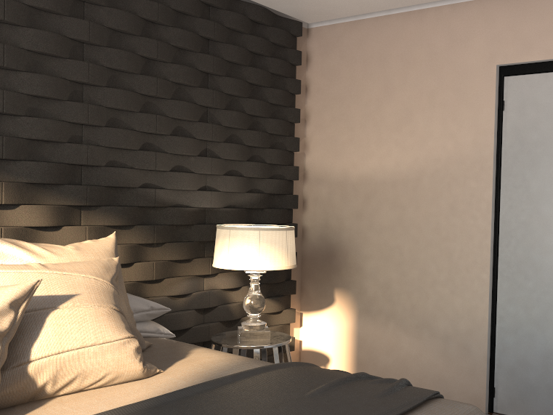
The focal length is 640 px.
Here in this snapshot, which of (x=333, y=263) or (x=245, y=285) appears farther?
(x=333, y=263)

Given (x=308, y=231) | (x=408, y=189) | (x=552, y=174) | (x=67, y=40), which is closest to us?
(x=67, y=40)

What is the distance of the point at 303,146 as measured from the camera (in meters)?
4.67

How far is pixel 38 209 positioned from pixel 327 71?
7.33ft

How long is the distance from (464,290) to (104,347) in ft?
7.73

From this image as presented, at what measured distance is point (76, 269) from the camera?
2322 millimetres

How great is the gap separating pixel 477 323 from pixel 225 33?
2.32 m

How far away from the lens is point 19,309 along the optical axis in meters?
1.99

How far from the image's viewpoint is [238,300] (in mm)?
4123

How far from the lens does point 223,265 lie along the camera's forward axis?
11.4 ft

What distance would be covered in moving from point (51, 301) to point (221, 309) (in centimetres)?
193

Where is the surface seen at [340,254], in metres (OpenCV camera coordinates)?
(0.45, 0.32, 4.44)

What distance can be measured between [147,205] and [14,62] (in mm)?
941

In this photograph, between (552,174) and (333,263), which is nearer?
(552,174)

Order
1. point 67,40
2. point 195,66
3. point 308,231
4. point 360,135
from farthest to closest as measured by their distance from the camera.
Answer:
point 308,231 → point 360,135 → point 195,66 → point 67,40

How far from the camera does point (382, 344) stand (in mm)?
4193

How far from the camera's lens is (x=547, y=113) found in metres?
3.50

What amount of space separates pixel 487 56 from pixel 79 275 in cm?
264

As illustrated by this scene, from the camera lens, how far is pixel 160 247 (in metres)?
3.67

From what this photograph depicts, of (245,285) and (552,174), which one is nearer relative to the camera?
(552,174)

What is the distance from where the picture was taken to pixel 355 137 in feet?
14.3

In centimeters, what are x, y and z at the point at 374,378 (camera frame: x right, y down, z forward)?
(36, 63, 233)

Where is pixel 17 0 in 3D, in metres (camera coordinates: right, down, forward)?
(-1.13, -0.92, 3.07)
